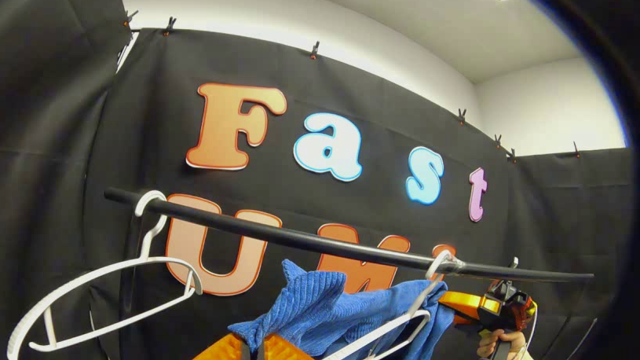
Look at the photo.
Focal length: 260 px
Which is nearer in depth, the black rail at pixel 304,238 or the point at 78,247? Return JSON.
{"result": "black rail at pixel 304,238"}
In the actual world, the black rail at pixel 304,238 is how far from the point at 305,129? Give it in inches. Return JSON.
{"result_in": 22.1}
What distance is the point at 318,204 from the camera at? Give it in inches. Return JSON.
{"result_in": 27.6}
